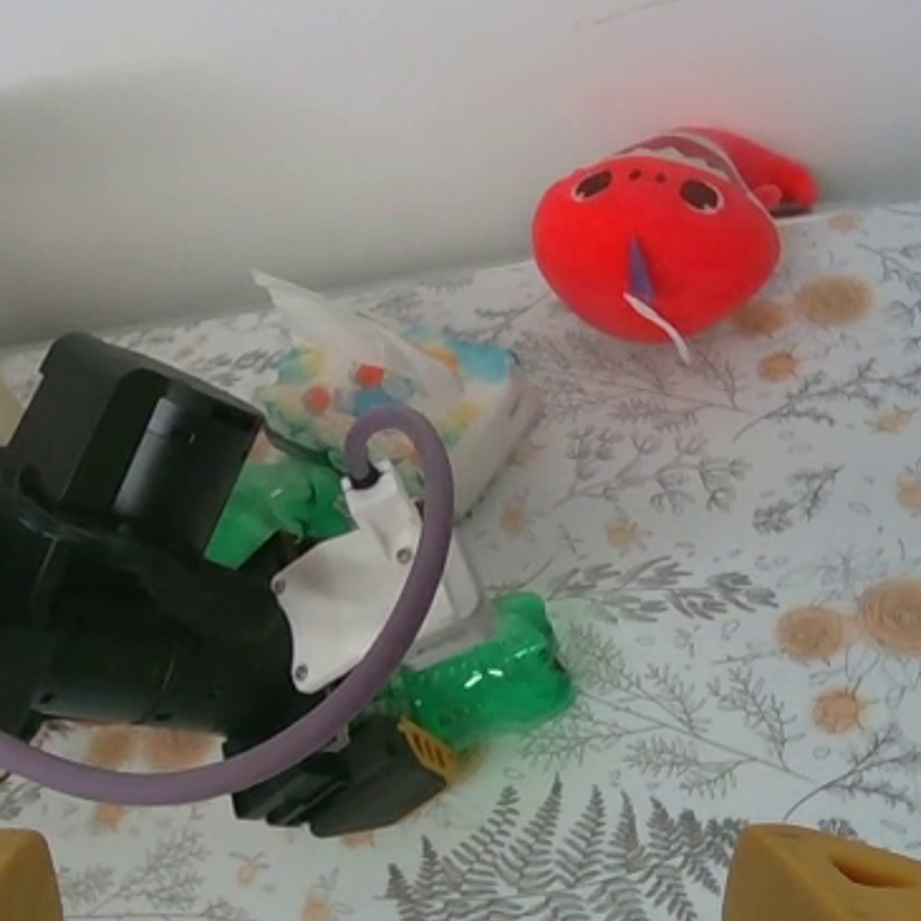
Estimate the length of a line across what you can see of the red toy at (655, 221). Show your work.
True size: about 11.6 cm
Edges: (573, 174), (764, 283)
Size in the image = sqrt((764 - 573)^2 + (283 - 174)^2) = 220 px
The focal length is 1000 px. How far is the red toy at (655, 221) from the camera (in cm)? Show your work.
Depth = focal length * true size / size in the image = 1000 * 11.6 / 220 = 52.7 cm
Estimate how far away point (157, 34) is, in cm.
60.0
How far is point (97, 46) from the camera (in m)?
0.611
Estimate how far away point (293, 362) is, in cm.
57.8
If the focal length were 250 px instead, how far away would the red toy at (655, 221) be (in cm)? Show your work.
Depth = focal length * true size / size in the image = 250 * 11.6 / 220 = 13.2 cm
